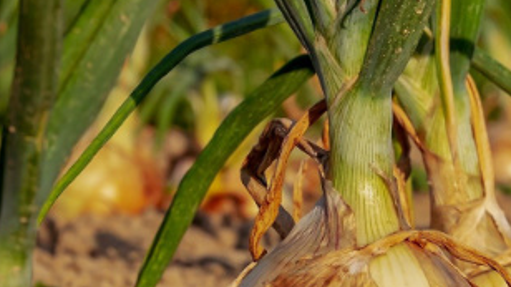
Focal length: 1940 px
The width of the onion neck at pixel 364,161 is 0.8 in.
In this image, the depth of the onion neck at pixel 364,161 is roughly 23.0 in.
